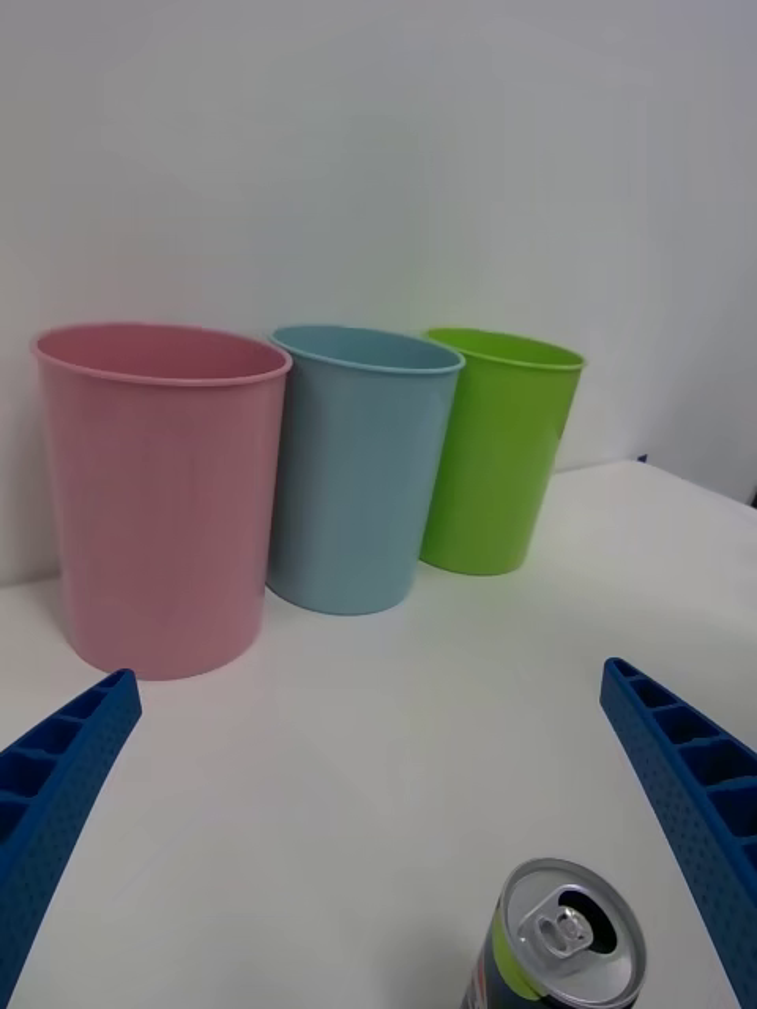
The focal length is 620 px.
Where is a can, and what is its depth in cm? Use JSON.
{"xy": [559, 934], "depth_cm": 21.9}
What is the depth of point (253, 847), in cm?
33.9
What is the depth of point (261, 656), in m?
0.486
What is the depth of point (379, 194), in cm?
56.2
